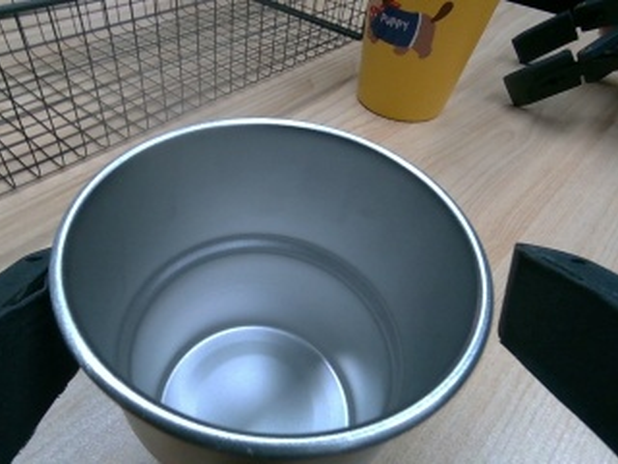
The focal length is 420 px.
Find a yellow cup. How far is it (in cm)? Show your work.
Pixel: (421, 37)
Endpoints: (362, 51), (465, 62)
Size in pixels = √((465 − 362)² + (62 − 51)²) = 104 px
Real size ≈ 6.0 cm
Depth = focal length × real size ÷ size in pixels = 420 × 6.0 ÷ 104 = 24.2 cm
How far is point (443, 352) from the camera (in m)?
0.071
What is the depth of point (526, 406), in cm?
14.3
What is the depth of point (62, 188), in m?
0.209
